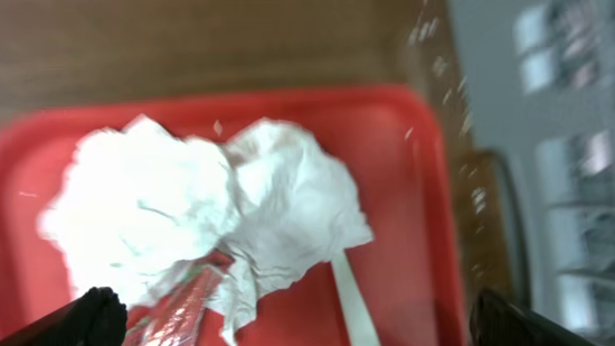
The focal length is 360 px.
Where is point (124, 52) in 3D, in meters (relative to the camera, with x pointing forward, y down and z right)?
(0.218, -0.074, -0.112)

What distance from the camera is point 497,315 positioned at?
3.30 inches

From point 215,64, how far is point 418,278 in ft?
0.737

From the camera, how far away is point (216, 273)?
0.222m

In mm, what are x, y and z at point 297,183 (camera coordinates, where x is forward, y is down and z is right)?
(225, 6, -6)

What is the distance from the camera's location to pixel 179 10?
0.231 metres

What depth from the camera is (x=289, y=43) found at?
259 mm

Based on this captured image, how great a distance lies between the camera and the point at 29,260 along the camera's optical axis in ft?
0.636

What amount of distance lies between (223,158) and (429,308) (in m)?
0.213

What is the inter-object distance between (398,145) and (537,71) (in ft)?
0.358

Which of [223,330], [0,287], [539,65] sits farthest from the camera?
[539,65]

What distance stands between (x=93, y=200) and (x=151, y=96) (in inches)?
2.84

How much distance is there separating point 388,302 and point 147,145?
209 mm

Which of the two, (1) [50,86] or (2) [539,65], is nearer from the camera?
(1) [50,86]

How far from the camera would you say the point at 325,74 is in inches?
10.62

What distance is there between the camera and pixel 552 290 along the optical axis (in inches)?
11.59

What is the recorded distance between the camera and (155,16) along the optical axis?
0.226m

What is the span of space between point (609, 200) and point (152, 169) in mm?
296

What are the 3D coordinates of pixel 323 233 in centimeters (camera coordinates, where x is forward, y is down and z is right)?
(24.8, 4.1, 1.1)

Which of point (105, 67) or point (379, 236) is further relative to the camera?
point (379, 236)

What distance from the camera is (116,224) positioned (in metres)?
0.193

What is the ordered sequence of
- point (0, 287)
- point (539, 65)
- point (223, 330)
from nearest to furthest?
point (0, 287)
point (223, 330)
point (539, 65)

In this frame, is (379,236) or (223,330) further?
(379,236)
